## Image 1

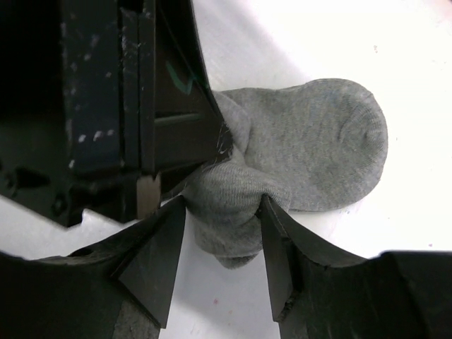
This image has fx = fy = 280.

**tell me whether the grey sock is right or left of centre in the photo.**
right

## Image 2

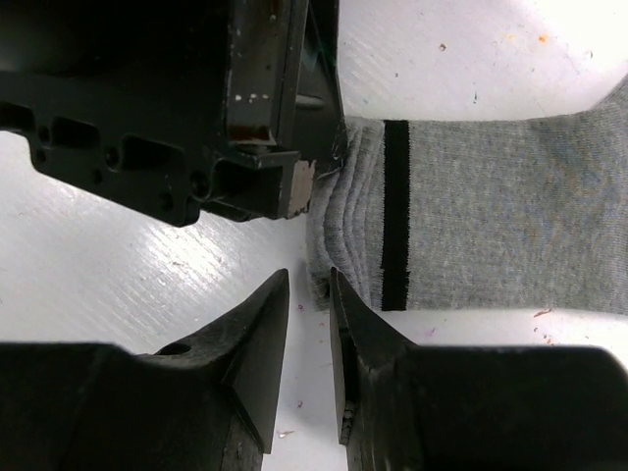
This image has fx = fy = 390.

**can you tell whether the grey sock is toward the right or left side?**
right

